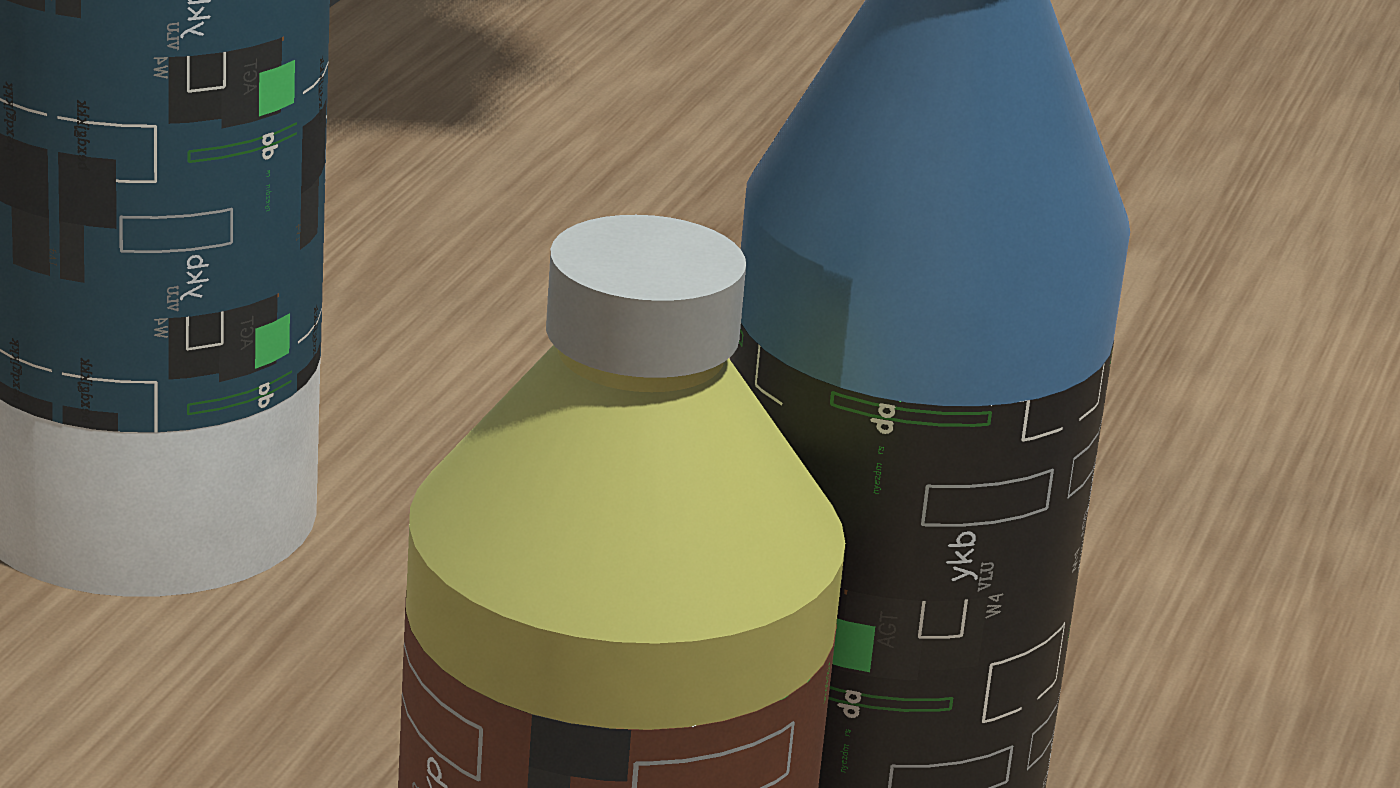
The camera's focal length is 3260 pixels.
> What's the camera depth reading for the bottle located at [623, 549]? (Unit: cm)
49.2 centimeters
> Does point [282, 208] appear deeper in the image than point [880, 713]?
Yes
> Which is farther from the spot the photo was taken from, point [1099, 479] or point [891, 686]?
Point [1099, 479]
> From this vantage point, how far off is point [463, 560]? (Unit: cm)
50.1 centimeters
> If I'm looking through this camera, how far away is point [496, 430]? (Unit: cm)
50.8 centimeters
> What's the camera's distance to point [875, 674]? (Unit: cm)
55.9 centimeters
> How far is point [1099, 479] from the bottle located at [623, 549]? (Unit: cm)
30.0 centimeters
